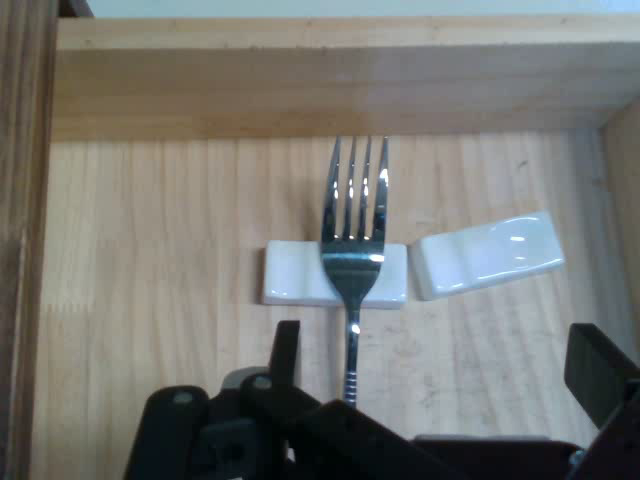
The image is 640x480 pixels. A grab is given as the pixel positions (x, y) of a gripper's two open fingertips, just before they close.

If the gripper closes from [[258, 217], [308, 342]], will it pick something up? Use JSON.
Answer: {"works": true}

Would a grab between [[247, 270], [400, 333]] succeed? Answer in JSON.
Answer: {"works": true}

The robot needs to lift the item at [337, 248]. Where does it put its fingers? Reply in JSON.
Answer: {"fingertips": [[308, 192], [418, 235]]}

